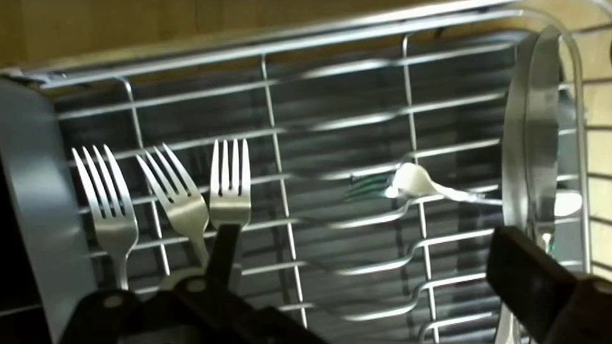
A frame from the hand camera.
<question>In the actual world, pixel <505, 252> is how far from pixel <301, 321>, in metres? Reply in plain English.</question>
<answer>0.204 meters</answer>
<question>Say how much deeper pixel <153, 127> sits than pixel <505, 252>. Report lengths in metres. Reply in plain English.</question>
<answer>It's 0.145 meters deeper.</answer>
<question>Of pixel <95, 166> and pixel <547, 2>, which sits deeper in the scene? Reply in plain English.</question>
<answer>It's pixel <547, 2>.</answer>
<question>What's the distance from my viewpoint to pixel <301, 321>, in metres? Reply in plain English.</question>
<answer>That's 0.326 meters.</answer>
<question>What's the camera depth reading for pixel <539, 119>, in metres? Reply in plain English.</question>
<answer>It's 0.312 meters away.</answer>
